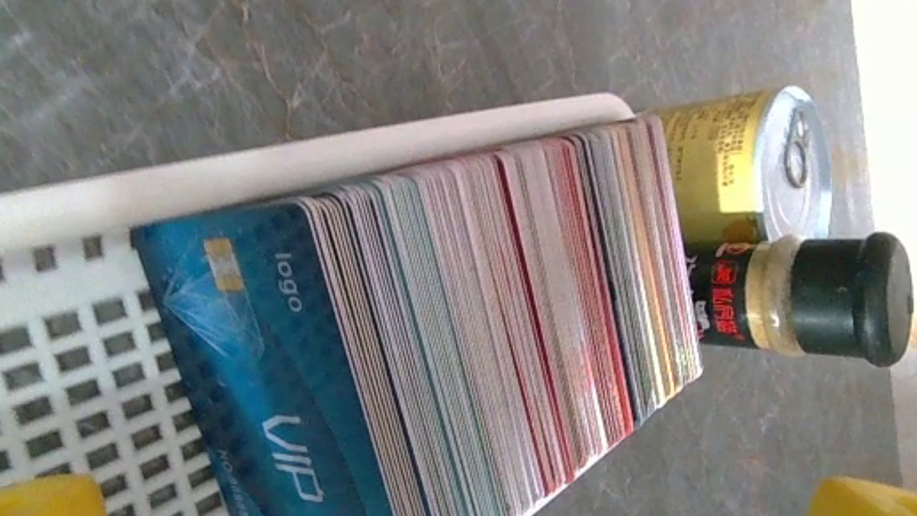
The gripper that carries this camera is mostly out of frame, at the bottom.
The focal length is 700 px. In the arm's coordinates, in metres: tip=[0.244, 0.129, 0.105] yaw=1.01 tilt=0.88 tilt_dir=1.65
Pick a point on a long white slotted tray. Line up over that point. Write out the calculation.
Long white slotted tray: pixel (29, 369)
Where the gripper would land: (194, 415)
Error right in the image ≈ -0.031 m
Error up in the image ≈ 0.012 m
Image right, in the arm's axes = (cos(yaw), sin(yaw)) = (cos(1.01), sin(1.01)) = (0.532, 0.847)
Image up, in the arm's axes = (-sin(yaw), cos(yaw)) = (-0.847, 0.532)
Move = error right × image right + error up × image up = -0.031 × (0.532, 0.847) + 0.012 × (-0.847, 0.532) = (-0.027, -0.020) m
Target = tip + move = (0.244, 0.129) + (-0.027, -0.020) = (0.217, 0.109) m
Length of the move = √((-0.027)² + (-0.020)²) = 0.034 m
Lined up before moving (within 0.02 m)? 0.034 ≥ 0.02, so no
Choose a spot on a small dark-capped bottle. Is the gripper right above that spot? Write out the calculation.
Small dark-capped bottle: pixel (790, 295)
Where the gripper would land: (194, 415)
Error right in the image ≈ 0.154 m
Error up in the image ≈ 0.024 m
Image right, in the arm's axes = (cos(yaw), sin(yaw)) = (cos(1.01), sin(1.01)) = (0.532, 0.847)
Image up, in the arm's axes = (-sin(yaw), cos(yaw)) = (-0.847, 0.532)
Move = error right × image right + error up × image up = 0.154 × (0.532, 0.847) + 0.024 × (-0.847, 0.532) = (0.062, 0.143) m
Target = tip + move = (0.244, 0.129) + (0.062, 0.143) = (0.306, 0.272) m
Length of the move = √(0.062² + 0.143²) = 0.156 m
Lined up (within 0.02 m)? 0.156 ≥ 0.02, so no
